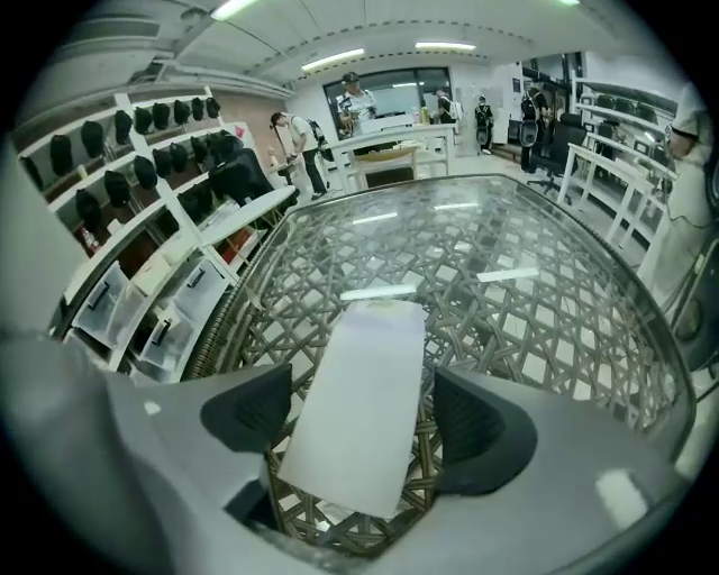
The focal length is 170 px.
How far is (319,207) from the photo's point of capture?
1.365 ft

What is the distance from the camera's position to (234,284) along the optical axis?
4.439 feet

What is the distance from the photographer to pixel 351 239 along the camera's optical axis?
283 millimetres

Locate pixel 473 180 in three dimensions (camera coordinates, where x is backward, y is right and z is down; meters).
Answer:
(-0.341, 0.281, -0.271)

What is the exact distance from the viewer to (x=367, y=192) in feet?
1.32

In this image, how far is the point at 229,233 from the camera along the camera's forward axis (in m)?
0.49

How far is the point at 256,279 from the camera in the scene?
0.895ft

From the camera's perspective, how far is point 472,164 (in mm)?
2496

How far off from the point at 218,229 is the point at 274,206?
0.35m

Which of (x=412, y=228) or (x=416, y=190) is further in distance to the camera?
(x=416, y=190)

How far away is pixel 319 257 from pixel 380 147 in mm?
1040

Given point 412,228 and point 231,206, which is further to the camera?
point 231,206

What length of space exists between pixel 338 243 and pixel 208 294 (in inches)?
55.21

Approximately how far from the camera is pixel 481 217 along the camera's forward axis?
0.803 ft

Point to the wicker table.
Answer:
(540, 304)

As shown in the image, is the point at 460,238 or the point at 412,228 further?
the point at 412,228

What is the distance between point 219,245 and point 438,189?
1979 mm

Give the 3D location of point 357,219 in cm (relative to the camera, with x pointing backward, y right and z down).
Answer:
(-32.4, -0.9, -13.5)
